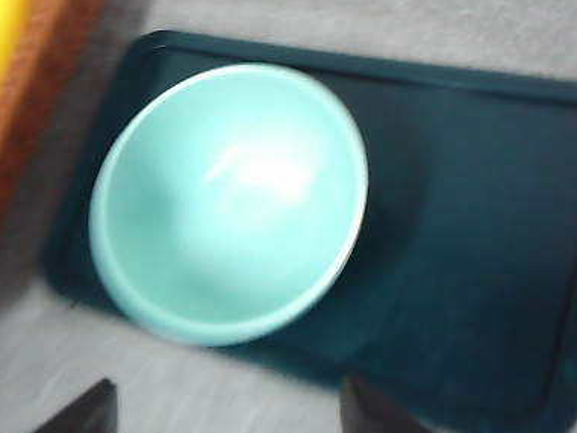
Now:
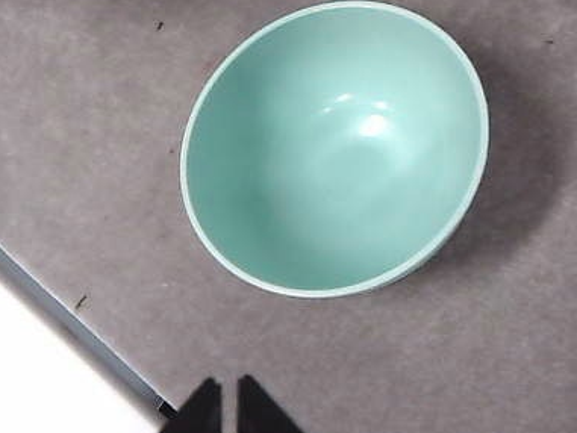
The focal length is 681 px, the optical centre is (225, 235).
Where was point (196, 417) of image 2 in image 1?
on the gripper
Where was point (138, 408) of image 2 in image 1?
out of view
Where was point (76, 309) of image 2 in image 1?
out of view
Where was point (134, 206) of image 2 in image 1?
out of view
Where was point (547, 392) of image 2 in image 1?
out of view
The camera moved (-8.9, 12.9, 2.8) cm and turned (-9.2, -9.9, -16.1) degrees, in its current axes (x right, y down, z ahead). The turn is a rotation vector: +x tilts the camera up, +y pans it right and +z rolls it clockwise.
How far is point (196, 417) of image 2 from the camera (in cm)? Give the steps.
In image 1: it moves with the camera, so can't triangulate
Depth ~ 10.4 cm
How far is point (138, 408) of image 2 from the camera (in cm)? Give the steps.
In image 1: out of view, so can't triangulate
Depth ~ 31.7 cm
